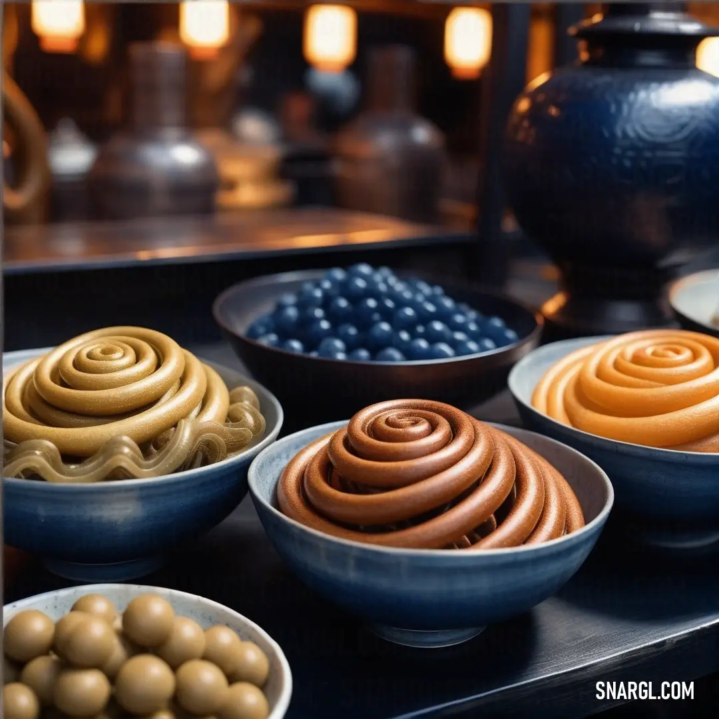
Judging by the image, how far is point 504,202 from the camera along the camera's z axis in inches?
48.2

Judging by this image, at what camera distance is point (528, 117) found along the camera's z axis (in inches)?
37.8

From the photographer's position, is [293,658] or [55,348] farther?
[55,348]

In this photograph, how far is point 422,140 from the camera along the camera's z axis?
2.62 metres

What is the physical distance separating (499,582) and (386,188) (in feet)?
6.39

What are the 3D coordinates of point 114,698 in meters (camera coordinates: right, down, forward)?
(-0.11, 0.15, 0.39)

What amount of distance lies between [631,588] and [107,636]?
342mm

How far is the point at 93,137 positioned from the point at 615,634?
345 centimetres

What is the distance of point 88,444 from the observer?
0.53m

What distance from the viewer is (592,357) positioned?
703 millimetres

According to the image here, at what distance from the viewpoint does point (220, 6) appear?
8.43ft

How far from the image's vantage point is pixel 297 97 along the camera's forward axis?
12.7 feet

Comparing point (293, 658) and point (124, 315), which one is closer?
point (293, 658)

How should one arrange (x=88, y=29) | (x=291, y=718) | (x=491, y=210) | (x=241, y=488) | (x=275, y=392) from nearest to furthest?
(x=291, y=718) < (x=241, y=488) < (x=275, y=392) < (x=491, y=210) < (x=88, y=29)

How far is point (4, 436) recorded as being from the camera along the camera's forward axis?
0.54m

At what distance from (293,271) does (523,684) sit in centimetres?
74

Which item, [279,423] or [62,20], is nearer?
[279,423]

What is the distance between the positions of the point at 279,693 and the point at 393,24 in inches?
151

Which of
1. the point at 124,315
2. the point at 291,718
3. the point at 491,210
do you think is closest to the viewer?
the point at 291,718

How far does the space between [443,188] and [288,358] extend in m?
2.58

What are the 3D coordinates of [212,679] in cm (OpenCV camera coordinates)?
(-6, 14, 39)

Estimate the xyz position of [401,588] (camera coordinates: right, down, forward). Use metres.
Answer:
(0.02, 0.11, 0.44)

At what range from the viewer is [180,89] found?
1.71 metres
